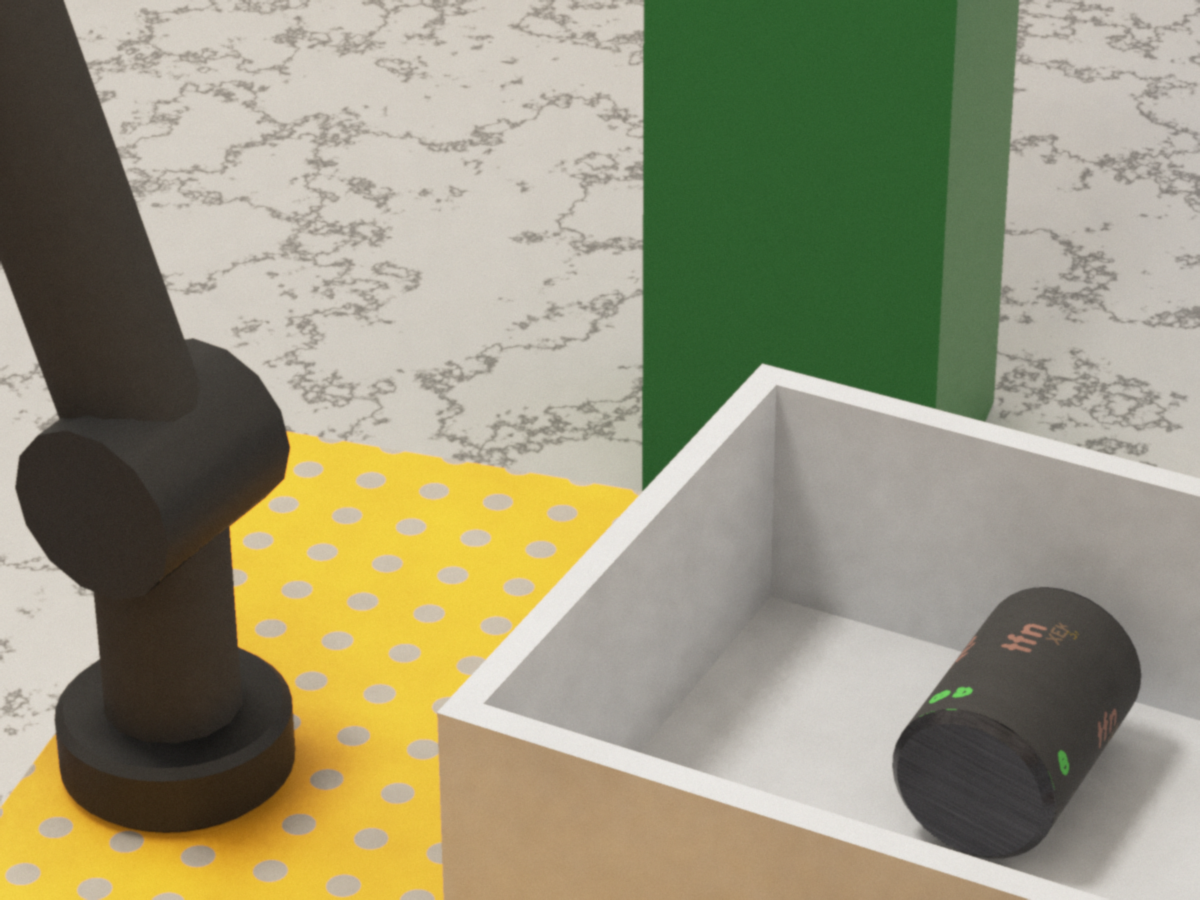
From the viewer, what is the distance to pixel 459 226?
377.4 cm

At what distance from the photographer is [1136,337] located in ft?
11.75

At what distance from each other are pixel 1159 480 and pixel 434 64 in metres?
2.57

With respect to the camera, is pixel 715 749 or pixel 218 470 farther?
pixel 715 749

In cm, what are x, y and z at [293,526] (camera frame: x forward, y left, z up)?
(178.5, 14.9, -3.7)

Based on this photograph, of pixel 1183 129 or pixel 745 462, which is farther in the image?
pixel 1183 129

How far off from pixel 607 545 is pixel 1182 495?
25.2 cm

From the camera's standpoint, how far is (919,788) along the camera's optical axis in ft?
5.10

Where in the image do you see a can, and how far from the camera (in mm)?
(1017, 723), 1525 mm

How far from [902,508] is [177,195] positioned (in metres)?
2.26

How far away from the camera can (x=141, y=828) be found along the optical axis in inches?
62.17

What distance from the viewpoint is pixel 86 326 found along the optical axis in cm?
148.4

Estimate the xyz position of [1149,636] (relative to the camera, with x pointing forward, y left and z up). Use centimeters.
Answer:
(163.5, -24.5, -8.3)

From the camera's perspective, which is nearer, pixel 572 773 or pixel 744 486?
pixel 572 773

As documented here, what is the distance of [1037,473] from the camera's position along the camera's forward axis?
162.0cm

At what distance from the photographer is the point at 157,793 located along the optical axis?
5.143 feet

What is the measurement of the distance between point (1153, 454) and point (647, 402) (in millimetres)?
494

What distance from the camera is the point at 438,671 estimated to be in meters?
1.68
